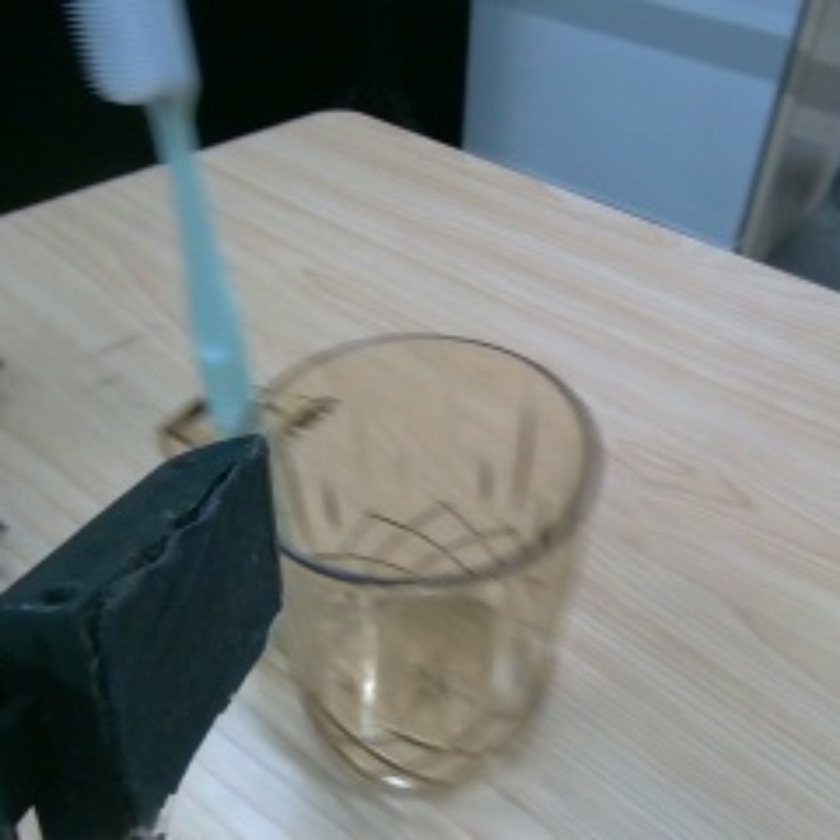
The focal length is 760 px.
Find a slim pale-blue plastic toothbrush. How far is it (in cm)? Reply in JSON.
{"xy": [134, 47], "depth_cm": 13.7}
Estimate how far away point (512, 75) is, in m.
1.645
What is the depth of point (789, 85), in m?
1.377
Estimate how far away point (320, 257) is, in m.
0.415
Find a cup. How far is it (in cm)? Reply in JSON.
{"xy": [428, 432], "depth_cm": 21.1}
